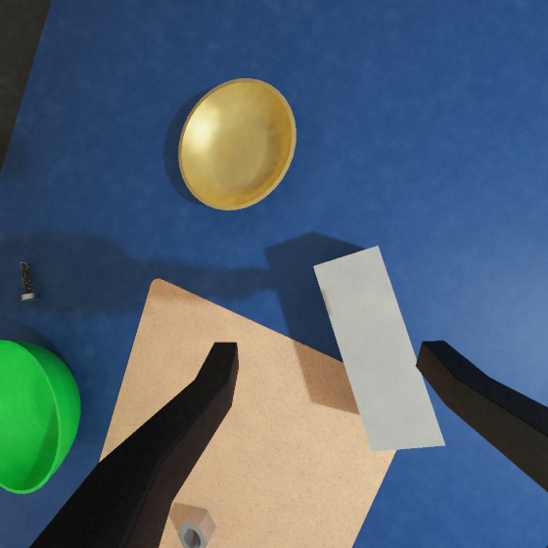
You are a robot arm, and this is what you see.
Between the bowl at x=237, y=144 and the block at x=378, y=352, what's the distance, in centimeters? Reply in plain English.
About 18.3 cm apart.

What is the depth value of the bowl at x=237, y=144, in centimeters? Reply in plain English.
The depth is 19.1 cm.

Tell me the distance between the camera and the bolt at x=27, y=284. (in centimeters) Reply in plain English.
Roughly 26.0 cm from the viewpoint.

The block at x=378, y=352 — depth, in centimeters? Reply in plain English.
Looks like 13.5 cm.

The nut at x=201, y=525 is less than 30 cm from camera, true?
yes

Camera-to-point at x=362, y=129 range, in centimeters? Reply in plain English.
Depth: 16.8 cm.

